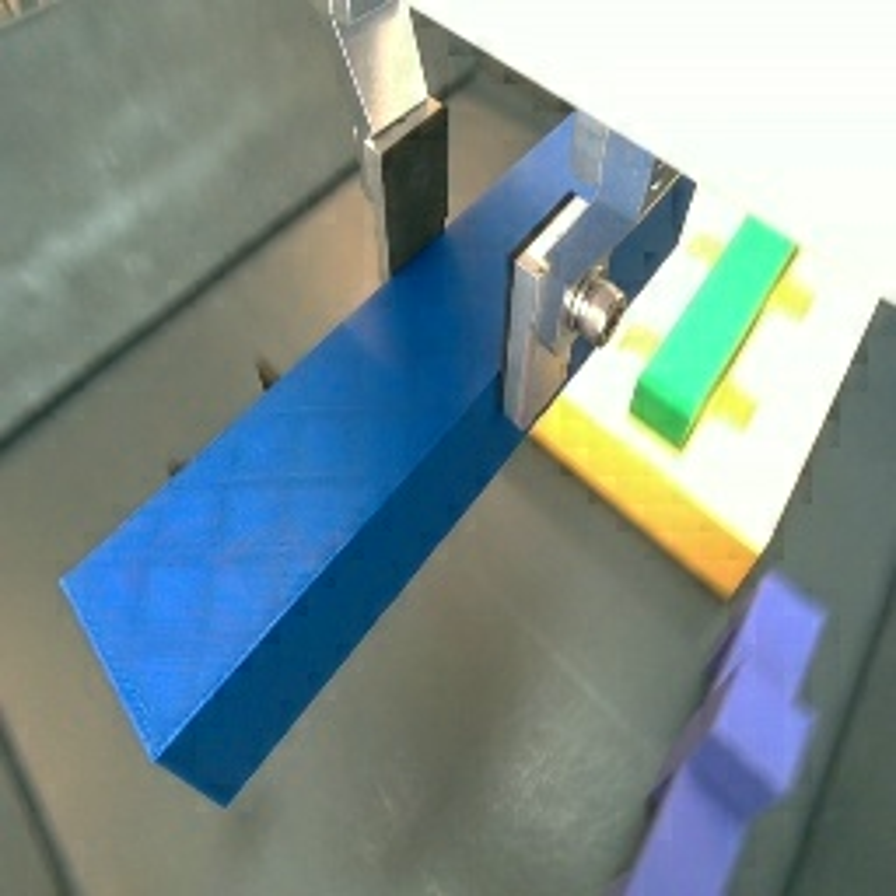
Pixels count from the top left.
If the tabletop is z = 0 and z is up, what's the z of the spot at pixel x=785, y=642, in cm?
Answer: 6.7 centimeters
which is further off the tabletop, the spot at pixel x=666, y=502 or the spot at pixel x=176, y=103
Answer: the spot at pixel x=176, y=103
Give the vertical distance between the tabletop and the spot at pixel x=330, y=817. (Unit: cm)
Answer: 0.0 centimeters
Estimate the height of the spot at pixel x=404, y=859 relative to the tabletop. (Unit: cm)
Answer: 0.0 centimeters
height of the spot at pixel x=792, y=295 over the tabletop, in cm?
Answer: 5.5 centimeters
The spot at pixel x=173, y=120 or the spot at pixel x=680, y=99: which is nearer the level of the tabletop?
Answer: the spot at pixel x=173, y=120
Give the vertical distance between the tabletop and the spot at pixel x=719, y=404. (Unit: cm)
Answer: 5.4 centimeters
